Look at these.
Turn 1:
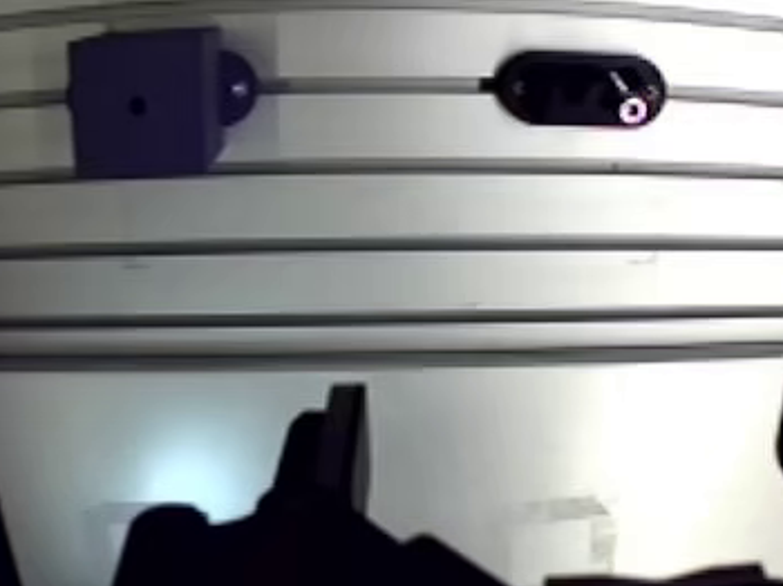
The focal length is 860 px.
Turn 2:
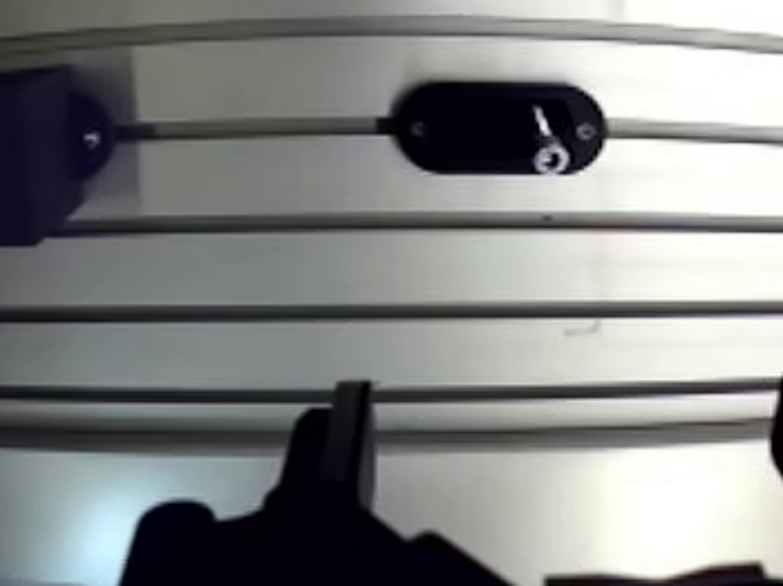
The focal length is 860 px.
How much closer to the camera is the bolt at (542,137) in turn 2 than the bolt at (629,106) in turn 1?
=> 89 mm
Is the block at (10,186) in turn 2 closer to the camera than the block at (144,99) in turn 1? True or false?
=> true
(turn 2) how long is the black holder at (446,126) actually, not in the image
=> approximately 110 mm
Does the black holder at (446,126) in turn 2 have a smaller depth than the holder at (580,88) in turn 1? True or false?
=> true
